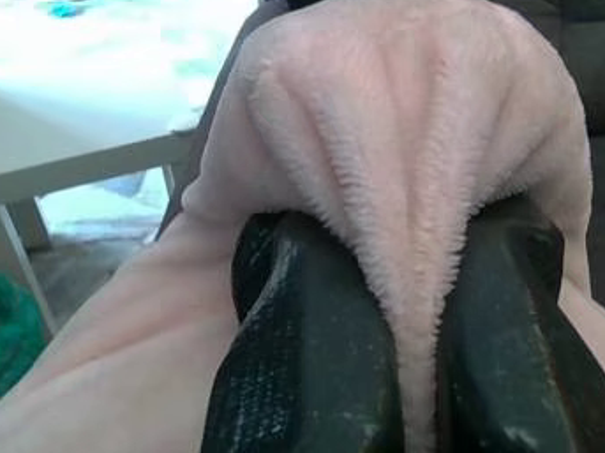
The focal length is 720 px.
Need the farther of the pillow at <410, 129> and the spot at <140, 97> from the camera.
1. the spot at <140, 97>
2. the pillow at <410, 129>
1
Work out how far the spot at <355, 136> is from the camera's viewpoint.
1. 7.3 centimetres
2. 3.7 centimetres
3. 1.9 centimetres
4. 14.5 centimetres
1
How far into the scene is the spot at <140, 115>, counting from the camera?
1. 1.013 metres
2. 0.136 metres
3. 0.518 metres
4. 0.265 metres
1
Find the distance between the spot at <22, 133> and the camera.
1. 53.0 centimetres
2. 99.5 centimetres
2
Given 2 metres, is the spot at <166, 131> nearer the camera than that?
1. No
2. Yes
2
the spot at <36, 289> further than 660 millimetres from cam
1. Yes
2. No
1
